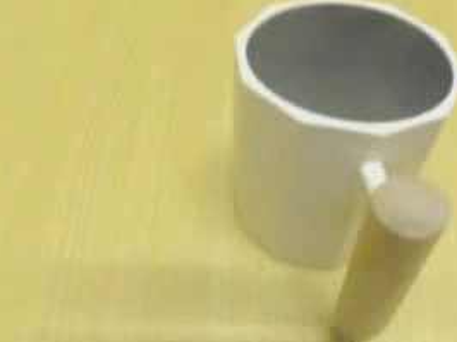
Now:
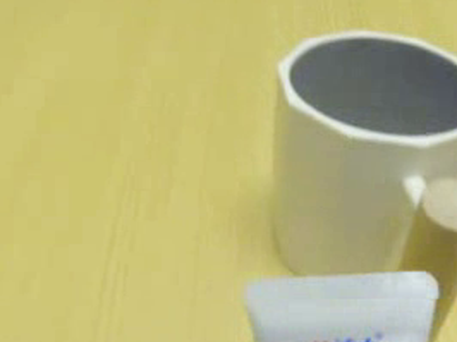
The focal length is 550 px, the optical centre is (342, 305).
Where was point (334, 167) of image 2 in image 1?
[290, 151]
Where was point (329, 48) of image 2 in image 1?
[294, 18]
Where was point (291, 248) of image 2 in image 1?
[250, 222]
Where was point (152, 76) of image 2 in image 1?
[122, 27]
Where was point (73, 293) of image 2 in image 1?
[32, 260]
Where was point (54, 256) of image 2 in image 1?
[15, 222]
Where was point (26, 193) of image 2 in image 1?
out of view
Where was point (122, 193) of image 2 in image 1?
[84, 154]
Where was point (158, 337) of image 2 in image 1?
[115, 307]
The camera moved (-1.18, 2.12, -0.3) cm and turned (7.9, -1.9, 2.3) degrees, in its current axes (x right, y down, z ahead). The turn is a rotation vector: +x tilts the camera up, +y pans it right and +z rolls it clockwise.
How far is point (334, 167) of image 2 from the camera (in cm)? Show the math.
In image 1: (290, 151)
Lens distortion: too large to triangulate
Depth by eye ≈ 20.1 cm
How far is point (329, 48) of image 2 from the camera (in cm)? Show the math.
In image 1: (294, 18)
Lens distortion: too large to triangulate
Depth by eye ≈ 21.6 cm
